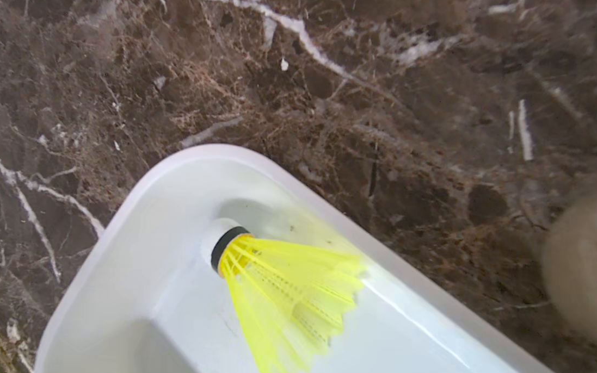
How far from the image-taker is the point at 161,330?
204 mm

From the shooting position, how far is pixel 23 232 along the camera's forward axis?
0.236 meters

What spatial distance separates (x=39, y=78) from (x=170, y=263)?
0.604 feet

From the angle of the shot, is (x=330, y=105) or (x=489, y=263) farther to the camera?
(x=330, y=105)

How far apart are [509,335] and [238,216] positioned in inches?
5.34

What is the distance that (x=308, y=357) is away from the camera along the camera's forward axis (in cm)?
18.6

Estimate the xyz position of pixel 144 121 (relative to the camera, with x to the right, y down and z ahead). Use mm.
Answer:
(-104, -41, 231)

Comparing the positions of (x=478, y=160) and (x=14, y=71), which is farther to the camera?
(x=14, y=71)

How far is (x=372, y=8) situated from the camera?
0.707 feet

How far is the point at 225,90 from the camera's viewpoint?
22.3 cm

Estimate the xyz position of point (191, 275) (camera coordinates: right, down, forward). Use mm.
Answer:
(-64, 49, 206)

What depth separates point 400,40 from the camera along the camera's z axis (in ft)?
0.690

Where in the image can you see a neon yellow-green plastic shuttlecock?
(286,297)

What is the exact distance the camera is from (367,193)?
0.658ft

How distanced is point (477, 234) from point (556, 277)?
3.2cm

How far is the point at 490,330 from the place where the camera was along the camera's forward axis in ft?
0.418

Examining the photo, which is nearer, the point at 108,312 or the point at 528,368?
the point at 528,368

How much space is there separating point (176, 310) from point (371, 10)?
19.1 cm
